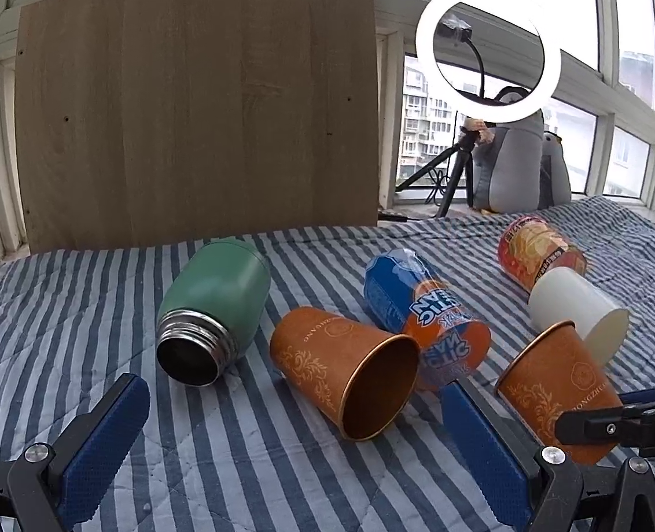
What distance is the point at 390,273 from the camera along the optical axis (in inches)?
12.62

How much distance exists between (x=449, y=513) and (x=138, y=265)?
17.18 inches

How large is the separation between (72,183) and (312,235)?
15.03 inches

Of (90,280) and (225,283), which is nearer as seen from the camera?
(225,283)

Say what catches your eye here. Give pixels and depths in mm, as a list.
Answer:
- green flask [214, 309]: 251 mm
- white cup [578, 311]: 277 mm
- striped bedspread [237, 485]: 183 mm
- wooden board [197, 109]: 462 mm
- orange-red bottle [538, 251]: 382 mm
- blue-orange can [428, 317]: 262 mm

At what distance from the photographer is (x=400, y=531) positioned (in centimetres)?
16.3

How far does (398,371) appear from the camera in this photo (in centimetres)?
25.3

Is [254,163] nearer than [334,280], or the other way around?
[334,280]

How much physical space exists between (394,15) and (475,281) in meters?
0.501

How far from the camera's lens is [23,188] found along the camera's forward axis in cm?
39.0

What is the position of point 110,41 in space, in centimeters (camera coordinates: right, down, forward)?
(-31.0, -33.8, 37.4)

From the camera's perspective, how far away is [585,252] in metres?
0.579

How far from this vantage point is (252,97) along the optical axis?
0.486 m

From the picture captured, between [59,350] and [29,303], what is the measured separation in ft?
0.413

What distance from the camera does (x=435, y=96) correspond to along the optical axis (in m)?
0.673

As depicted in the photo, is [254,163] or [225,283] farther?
[254,163]

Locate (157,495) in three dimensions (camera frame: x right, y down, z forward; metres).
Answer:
(-0.100, 0.141, 0.165)

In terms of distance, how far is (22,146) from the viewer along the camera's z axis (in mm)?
369
